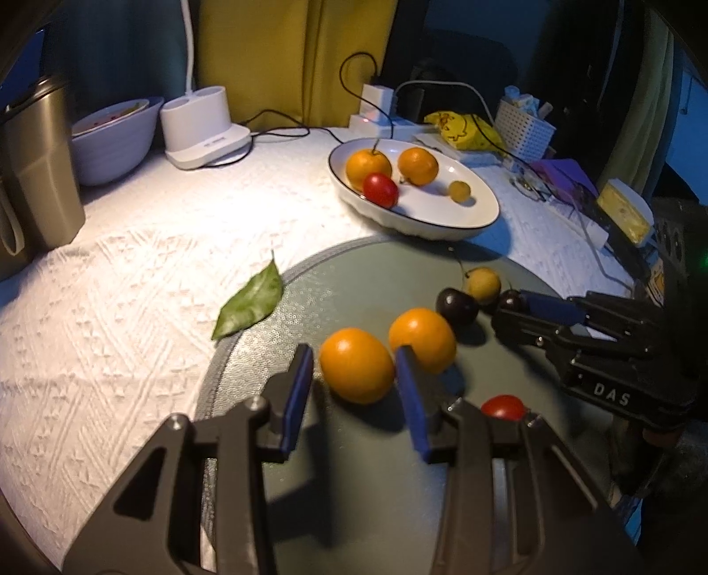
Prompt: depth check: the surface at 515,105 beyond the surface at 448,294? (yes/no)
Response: yes

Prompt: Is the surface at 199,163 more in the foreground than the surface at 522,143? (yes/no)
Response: yes

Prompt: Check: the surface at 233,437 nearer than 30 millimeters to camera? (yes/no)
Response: no

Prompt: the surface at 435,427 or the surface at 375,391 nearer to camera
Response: Pretty sure it's the surface at 435,427.

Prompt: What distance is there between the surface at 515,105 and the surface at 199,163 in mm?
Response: roughly 534 millimeters

